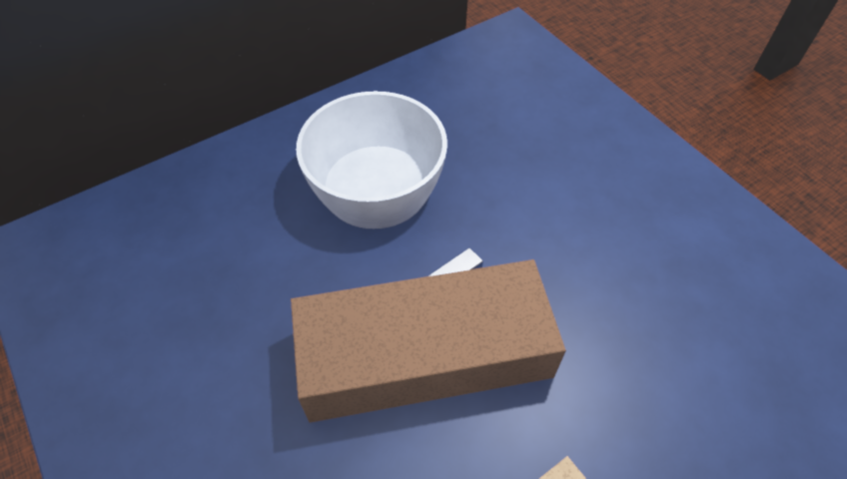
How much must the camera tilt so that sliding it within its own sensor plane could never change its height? 35°
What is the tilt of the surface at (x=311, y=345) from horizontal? 0°
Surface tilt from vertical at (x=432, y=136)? 11°
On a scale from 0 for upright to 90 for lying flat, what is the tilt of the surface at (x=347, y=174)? 90°
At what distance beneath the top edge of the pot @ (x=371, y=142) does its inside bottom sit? 0.065 m
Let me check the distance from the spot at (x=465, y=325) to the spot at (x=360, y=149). 0.286 m
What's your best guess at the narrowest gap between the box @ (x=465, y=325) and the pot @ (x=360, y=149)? 0.086 m
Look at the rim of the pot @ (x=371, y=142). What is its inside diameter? 0.146 m
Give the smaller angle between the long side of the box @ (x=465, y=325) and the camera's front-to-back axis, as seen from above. 79°
